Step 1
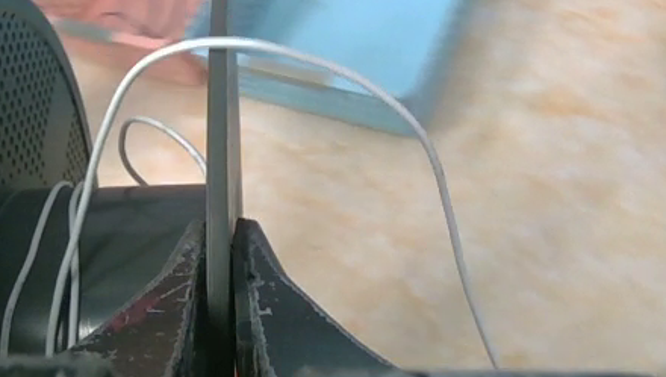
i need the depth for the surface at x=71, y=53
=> Approx. 68.0 centimetres.
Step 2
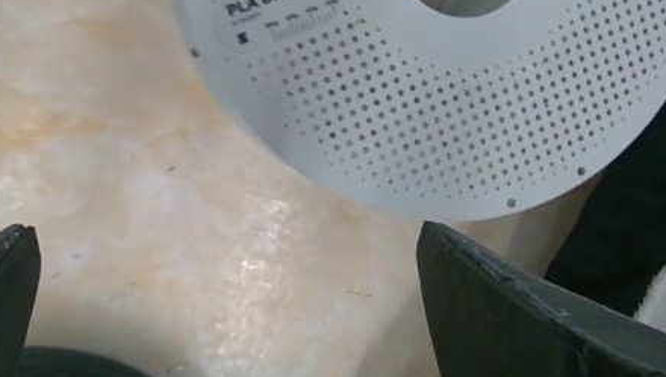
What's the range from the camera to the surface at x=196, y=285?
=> Approx. 28.9 centimetres.
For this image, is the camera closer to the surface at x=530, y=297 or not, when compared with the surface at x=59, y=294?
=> Yes.
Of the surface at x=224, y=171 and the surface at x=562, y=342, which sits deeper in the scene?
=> The surface at x=224, y=171.
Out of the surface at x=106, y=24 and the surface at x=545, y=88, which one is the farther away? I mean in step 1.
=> The surface at x=106, y=24.
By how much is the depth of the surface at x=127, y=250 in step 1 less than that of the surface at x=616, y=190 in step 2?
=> 10.6 centimetres.
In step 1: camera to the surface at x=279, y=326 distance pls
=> Approx. 8.8 centimetres.
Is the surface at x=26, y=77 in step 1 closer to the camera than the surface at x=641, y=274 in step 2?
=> Yes.
